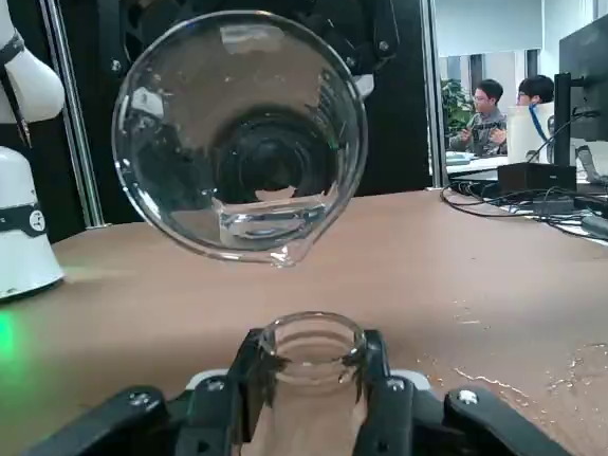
Query: Sideways distance, fingertips to the little liquid at 271,221?
Result: left by 1.0 inches
Query: If we only count the gripper's forward direction, how far is the little liquid at 271,221 from the fingertips?
Result: about 2.0 inches
Query: If I'm looking through this camera, how far away is the conical flask at 315,345?
Result: about 6.1 inches
